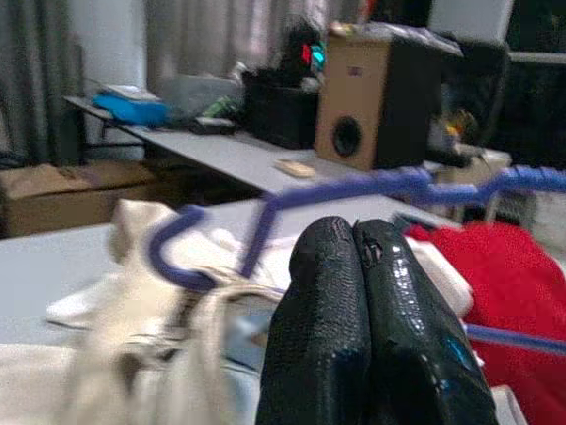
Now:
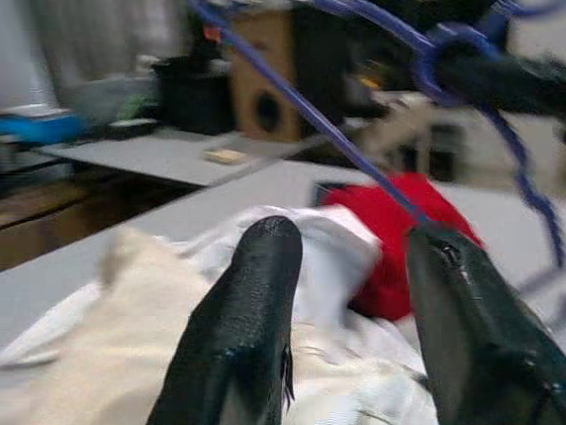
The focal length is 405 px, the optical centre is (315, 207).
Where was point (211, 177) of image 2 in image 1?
[277, 186]
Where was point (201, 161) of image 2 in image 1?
[271, 170]
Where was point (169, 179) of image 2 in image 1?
[239, 181]
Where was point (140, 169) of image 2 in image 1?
[213, 165]
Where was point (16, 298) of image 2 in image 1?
[78, 259]
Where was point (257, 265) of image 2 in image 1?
on the gripper
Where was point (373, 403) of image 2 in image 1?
out of view
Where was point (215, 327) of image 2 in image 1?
on the gripper
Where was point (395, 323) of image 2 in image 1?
hidden
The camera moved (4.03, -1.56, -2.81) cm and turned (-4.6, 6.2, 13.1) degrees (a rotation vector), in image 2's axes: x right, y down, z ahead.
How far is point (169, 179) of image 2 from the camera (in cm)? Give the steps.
In image 1: (239, 181)
Lens distortion: small
Without the rotation = (239, 181) rotated by (4.6, -6.2, -13.1) degrees = (184, 171)
Parallax in x = 184 − 169 = 15 px
Pixels from centre = 184 − 315 = -131 px
Depth = (focal length × move right − pixels from centre × move ahead) / parallax = (405 × 4.03 − (-131) × (-2.81)) / 15 = (1632.15 − 368.11) / 15 = 1264.04 / 15 = 84.3 cm
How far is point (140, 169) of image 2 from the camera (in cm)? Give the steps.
In image 1: (213, 165)
Lens distortion: small
Without the rotation = (213, 165) rotated by (4.6, -6.2, -13.1) degrees = (153, 161)
Parallax in x = 153 − 140 = 13 px
Pixels from centre = 153 − 315 = -162 px
Depth = (focal length × move right − pixels from centre × move ahead) / parallax = (405 × 4.03 − (-162) × (-2.81)) / 13 = (1632.15 − 455.22) / 13 = 1176.93 / 13 = 90.5 cm
